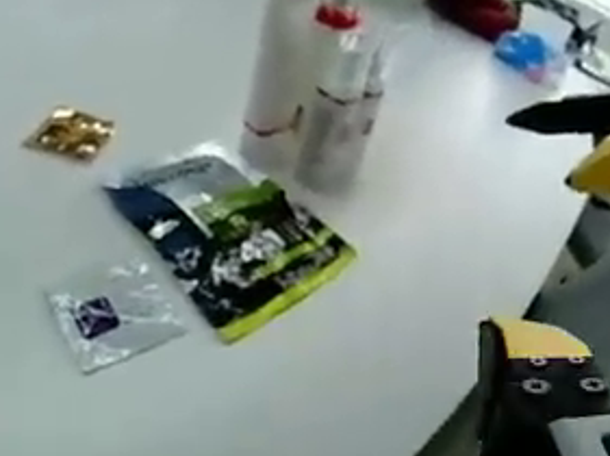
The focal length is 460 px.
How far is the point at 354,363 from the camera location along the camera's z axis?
10.27 inches

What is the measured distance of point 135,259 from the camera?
271 mm

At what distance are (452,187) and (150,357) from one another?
1.030ft

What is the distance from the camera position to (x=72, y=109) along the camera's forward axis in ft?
1.21

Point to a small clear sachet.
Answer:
[113,311]

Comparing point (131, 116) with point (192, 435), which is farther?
point (131, 116)

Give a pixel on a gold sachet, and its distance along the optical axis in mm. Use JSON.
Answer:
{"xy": [70, 131], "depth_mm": 343}

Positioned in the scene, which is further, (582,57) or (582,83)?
(582,57)

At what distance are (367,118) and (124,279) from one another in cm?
21.5

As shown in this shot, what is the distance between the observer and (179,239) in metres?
0.29

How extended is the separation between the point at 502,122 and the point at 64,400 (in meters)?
0.60

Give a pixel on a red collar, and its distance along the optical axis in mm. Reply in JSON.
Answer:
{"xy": [337, 16], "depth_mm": 328}

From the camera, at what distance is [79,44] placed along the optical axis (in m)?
0.47

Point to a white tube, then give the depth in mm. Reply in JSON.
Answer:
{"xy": [285, 40], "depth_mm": 304}

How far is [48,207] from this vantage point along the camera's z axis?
279mm

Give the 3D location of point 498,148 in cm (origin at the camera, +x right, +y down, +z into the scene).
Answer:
(23.7, -8.3, 51.9)

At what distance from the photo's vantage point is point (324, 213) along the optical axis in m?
0.35

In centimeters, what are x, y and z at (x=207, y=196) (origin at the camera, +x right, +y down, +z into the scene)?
(-7.0, -2.2, 32.5)

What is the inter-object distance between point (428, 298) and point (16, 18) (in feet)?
1.99

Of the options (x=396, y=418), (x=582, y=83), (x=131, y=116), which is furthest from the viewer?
(x=582, y=83)

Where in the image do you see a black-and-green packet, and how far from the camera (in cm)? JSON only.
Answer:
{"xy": [229, 237], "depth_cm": 30.1}

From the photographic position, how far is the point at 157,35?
53.4cm
